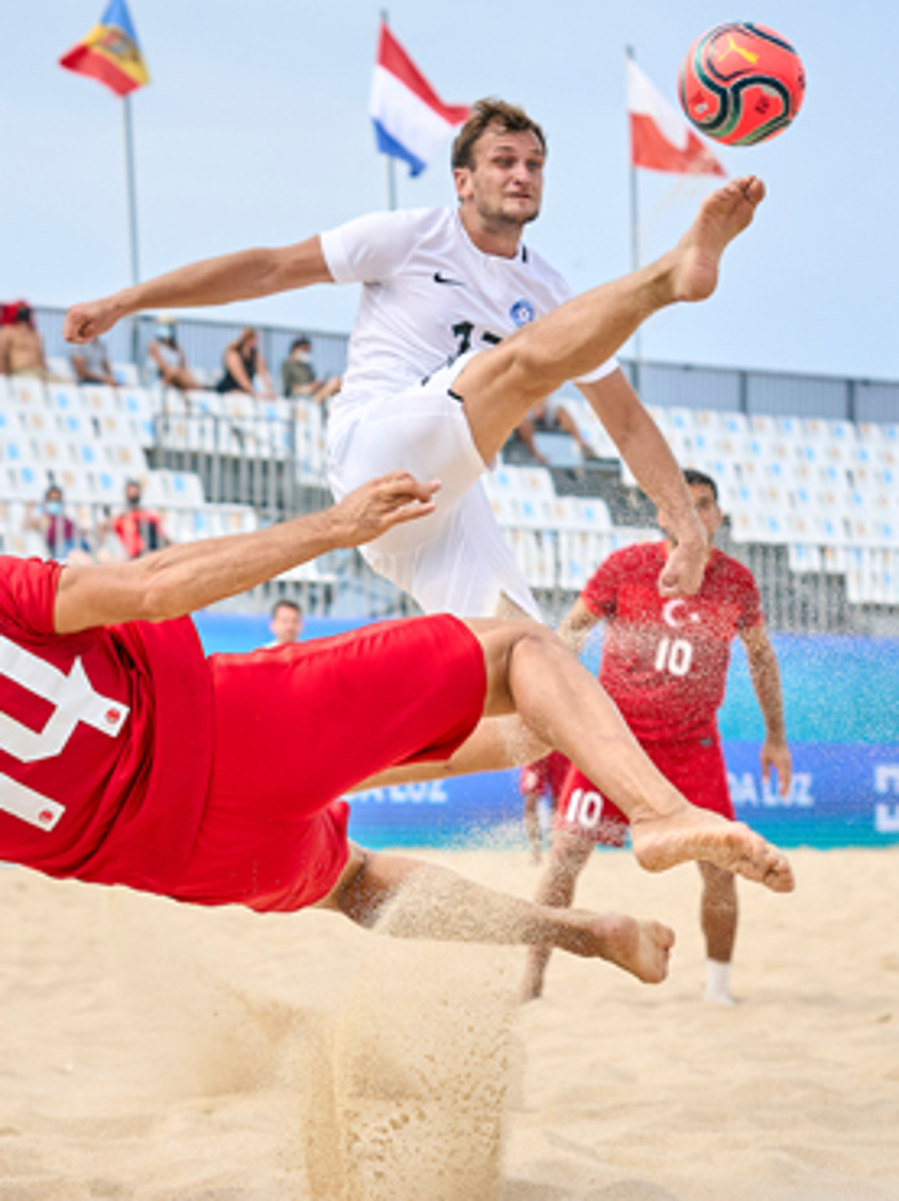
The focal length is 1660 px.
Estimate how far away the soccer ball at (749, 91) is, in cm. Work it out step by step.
Opposite edges: (677, 83), (806, 83)
Real size ≈ 29.2 cm
Size in the image = 806 - 677 = 129 px
Distance from the camera = focal length × real size / size in the image = 1660 × 29.2 / 129 = 375.8 cm
